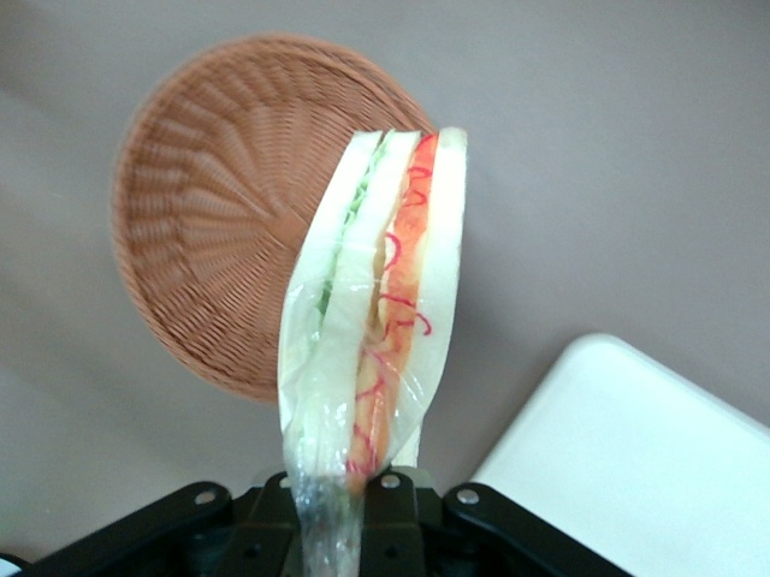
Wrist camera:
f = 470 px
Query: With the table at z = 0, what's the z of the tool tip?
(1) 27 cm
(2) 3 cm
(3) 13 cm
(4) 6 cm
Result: (1)
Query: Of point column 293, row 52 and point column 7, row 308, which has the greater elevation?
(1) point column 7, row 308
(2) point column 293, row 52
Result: (2)
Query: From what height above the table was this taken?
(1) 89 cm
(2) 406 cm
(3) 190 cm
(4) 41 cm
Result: (4)
